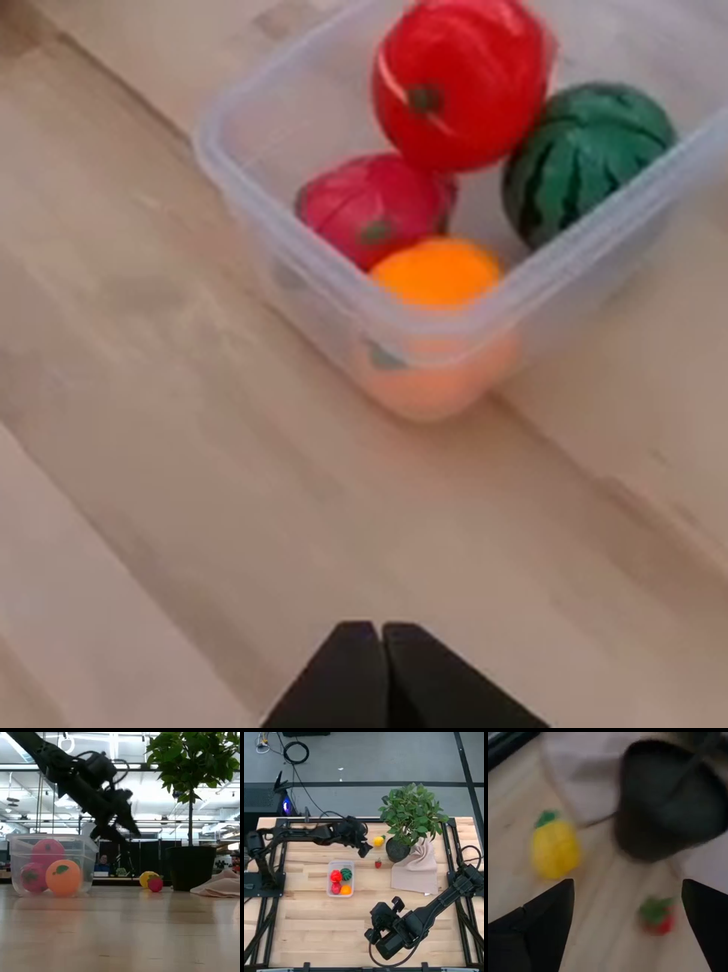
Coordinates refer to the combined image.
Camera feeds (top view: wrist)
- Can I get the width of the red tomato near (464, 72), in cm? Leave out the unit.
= 6.0
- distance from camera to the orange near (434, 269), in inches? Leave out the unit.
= 12.1
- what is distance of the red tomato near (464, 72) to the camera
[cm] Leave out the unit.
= 30.4
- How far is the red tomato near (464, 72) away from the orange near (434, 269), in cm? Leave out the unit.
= 6.3
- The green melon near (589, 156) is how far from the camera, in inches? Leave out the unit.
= 12.3
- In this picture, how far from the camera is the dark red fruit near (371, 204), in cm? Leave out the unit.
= 32.6
